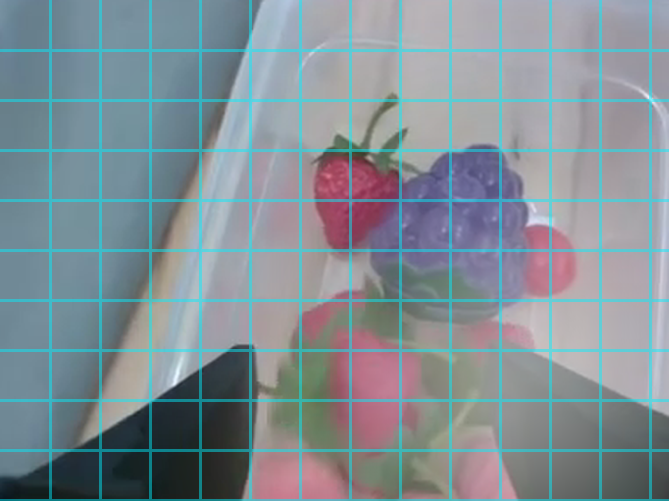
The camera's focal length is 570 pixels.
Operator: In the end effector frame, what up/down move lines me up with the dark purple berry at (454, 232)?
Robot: 0.010 meters up
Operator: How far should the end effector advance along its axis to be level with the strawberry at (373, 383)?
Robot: around 0.034 meters
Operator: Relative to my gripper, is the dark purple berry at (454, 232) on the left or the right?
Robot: right
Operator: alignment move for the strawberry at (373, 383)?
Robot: 0.005 meters right, then 0.024 meters down
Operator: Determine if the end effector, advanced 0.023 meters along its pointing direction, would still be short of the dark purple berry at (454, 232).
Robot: yes
